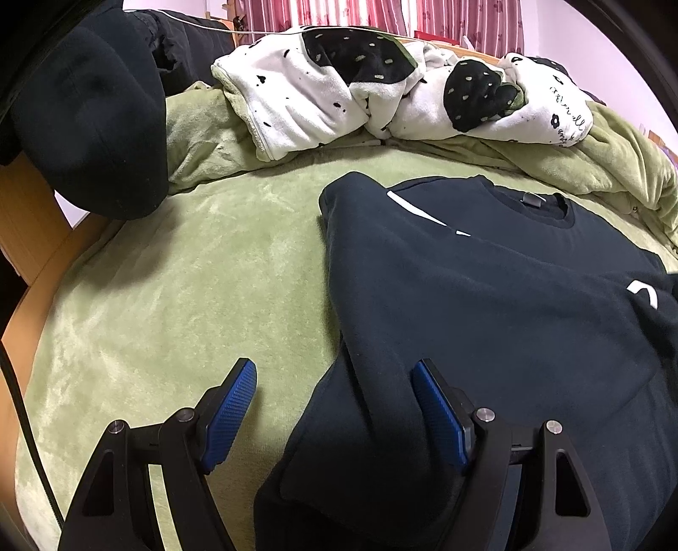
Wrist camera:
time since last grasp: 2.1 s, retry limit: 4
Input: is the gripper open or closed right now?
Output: the gripper is open.
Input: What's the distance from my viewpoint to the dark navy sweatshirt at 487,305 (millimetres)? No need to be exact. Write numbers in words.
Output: One hundred fifty-three millimetres
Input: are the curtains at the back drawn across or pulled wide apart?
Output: mostly drawn across
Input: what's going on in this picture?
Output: a gripper with blue-padded fingers is over a bed where a dark navy top lies on a green cover, with bunched-up blankets behind it.
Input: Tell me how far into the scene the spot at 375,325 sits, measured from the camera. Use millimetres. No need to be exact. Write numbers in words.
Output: One hundred thirty-nine millimetres
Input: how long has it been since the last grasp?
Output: 2.1 s
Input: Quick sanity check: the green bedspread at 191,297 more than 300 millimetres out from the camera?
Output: No
